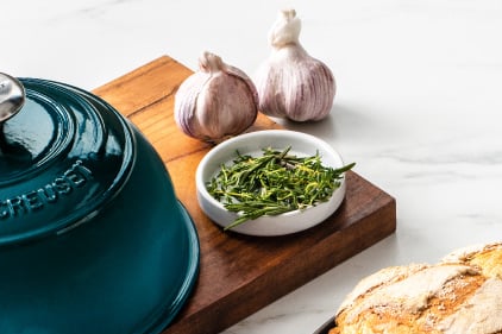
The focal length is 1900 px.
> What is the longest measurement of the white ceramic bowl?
About 0.11 meters.
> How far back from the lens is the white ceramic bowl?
About 1.41 meters.
